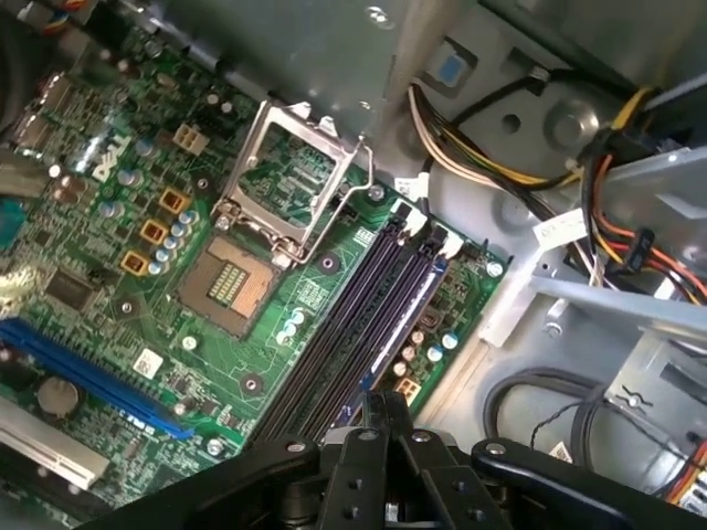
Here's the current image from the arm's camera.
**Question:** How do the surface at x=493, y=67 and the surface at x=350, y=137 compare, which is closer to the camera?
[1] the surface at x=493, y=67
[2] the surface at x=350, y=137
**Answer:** 2

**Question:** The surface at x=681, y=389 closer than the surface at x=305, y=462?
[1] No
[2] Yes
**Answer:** 1

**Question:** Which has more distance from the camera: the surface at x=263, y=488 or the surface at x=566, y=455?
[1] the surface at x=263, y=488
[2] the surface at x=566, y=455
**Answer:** 2

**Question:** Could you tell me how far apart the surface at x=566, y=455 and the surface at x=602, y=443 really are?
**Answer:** 2.2 cm

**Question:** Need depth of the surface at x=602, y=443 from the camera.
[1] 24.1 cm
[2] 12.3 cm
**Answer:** 1

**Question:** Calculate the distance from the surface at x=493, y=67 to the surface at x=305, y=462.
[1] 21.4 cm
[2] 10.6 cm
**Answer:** 1

